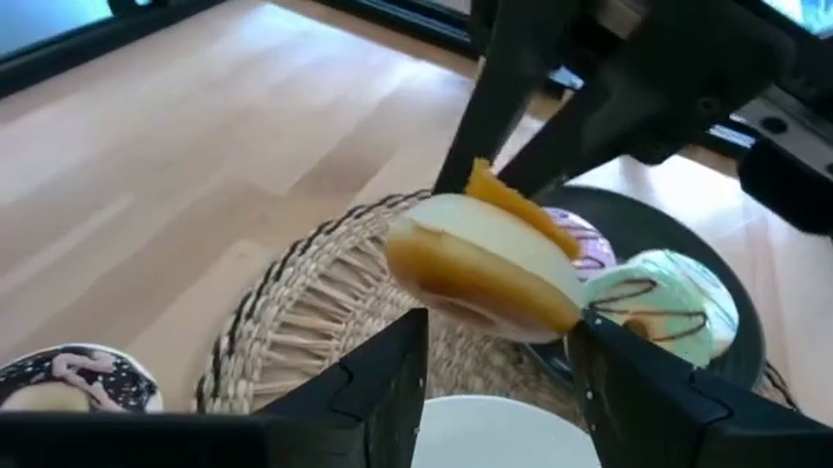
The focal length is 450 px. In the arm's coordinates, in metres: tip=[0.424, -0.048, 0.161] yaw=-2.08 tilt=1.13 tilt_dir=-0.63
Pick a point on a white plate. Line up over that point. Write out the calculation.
White plate: pixel (499, 449)
Where the gripper would land: (487, 331)
Offset right in the image ≈ 0.054 m
Offset up in the image ≈ 0.028 m (as if seen from straight overhead; perspective puts the point's pixel below the landing spot)
Image right, in the arm's axes = (cos(yaw), sin(yaw)) = (cos(-2.08), sin(-2.08)) = (-0.487, -0.873)
Image up, in the arm's axes = (-sin(yaw), cos(yaw)) = (0.873, -0.487)
Move = offset right * image right + offset up * image up = 0.054 * (-0.487, -0.873) + 0.028 * (0.873, -0.487) = (-0.002, -0.061) m
Target = tip + move = (0.424, -0.048) + (-0.002, -0.061) = (0.422, -0.109) m
Length of the move = sqrt((-0.002)^2 + (-0.061)^2) = 0.061 m
Lined up to begin with (within 0.02 m)? 0.061 >= 0.02, so no
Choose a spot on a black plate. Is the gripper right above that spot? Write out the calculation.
Black plate: pixel (633, 225)
Where the gripper would land: (487, 331)
Offset right in the image ≈ 0.177 m
Offset up in the image ≈ 0.209 m
Image right, in the arm's axes = (cos(yaw), sin(yaw)) = (cos(-2.08), sin(-2.08)) = (-0.487, -0.873)
Image up, in the arm's axes = (-sin(yaw), cos(yaw)) = (0.873, -0.487)
Move = offset right * image right + offset up * image up = 0.177 * (-0.487, -0.873) + 0.209 * (0.873, -0.487) = (0.096, -0.256) m
Target = tip + move = (0.424, -0.048) + (0.096, -0.256) = (0.520, -0.304) m
Length of the move = sqrt(0.096^2 + (-0.256)^2) = 0.273 m
Lined up (within 0.02 m)? 0.273 >= 0.02, so no
